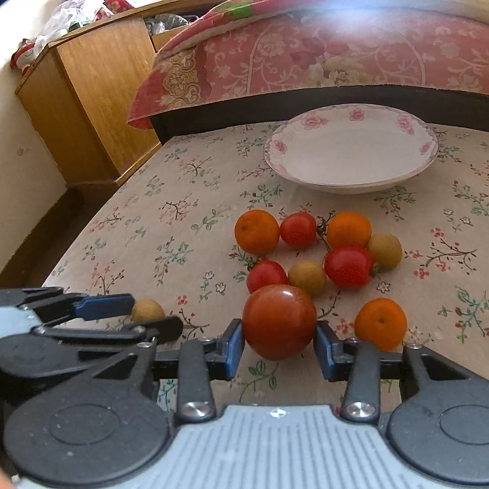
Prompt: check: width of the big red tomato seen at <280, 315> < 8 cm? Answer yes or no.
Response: yes

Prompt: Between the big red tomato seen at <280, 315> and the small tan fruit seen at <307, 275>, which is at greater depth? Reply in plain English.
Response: For the big red tomato seen at <280, 315> versus the small tan fruit seen at <307, 275>, the deeper object is the small tan fruit.

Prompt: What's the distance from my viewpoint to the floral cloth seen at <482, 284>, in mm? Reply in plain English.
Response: In camera coordinates, the floral cloth seen at <482, 284> has a depth of 161 mm.

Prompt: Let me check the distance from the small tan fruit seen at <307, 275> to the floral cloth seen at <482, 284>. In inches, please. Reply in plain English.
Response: Measured in 3D, the distance from the small tan fruit seen at <307, 275> to the floral cloth seen at <482, 284> is 5.1 in.

